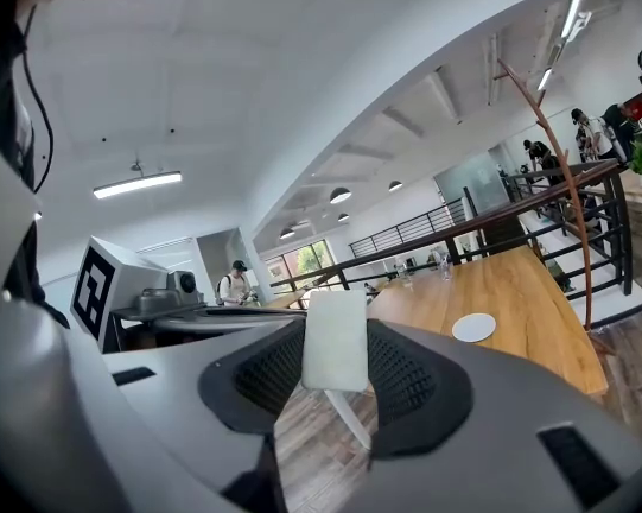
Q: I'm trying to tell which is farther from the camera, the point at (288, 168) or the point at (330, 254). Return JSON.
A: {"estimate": "point at (330, 254)"}
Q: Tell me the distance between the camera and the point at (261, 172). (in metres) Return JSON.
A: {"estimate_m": 2.55}
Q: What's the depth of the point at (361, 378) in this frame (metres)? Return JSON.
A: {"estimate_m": 0.10}
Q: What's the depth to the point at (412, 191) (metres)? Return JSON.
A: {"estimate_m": 5.16}
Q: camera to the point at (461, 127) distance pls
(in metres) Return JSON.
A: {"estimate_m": 3.44}
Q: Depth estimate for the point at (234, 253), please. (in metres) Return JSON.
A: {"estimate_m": 3.66}
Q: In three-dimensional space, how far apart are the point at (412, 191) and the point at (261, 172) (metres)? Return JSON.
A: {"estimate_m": 4.78}
